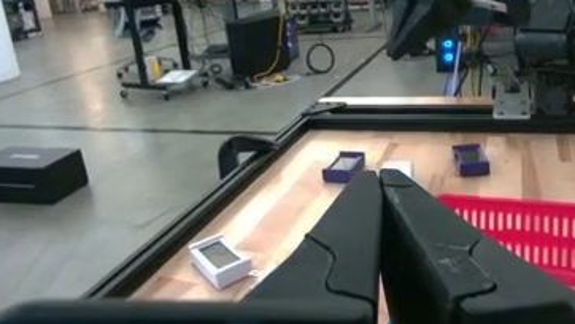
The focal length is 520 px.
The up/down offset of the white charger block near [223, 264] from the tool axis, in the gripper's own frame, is 23 centimetres down.
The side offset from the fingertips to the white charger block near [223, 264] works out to 11 centimetres to the left.
